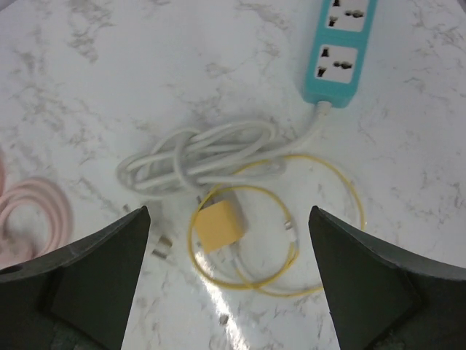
- Which vertical rule-of-thirds line is the teal power strip farther from: right or left?
= left
- To shift the view from the yellow plug toward the teal power strip, should the camera pan left or right?
= right
- If the gripper ignored the item closer to the image's top edge, which of the teal power strip or the yellow plug would it pick?
= the yellow plug
